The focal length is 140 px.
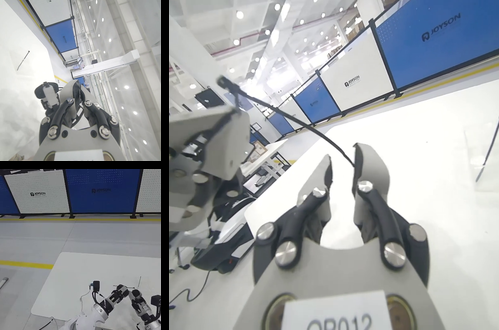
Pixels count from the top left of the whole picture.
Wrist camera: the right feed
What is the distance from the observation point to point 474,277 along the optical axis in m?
0.122

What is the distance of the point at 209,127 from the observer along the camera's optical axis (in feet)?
0.333

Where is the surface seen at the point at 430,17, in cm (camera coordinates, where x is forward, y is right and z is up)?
(106.8, 88.4, 135.1)

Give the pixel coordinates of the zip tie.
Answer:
(293, 120)

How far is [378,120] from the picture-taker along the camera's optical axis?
18.63 inches

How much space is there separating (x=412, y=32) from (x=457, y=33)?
0.396 meters

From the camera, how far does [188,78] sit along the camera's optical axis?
3.281 meters

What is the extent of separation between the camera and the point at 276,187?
22.85 inches

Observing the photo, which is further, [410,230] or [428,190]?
[428,190]

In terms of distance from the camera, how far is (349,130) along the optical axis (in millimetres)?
547

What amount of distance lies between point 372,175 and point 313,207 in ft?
0.137

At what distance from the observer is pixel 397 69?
1.543m

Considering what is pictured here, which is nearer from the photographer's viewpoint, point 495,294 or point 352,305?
point 352,305

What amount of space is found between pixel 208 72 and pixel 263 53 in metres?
2.626

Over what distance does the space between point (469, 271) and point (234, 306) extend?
1.899m

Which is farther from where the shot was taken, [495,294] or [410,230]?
[495,294]

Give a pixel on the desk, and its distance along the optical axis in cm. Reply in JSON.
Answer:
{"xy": [424, 218], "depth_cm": 18.5}

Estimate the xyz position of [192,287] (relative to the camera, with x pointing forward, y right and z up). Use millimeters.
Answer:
(1950, -1640, -1432)

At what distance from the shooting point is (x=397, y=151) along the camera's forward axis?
1.022 ft
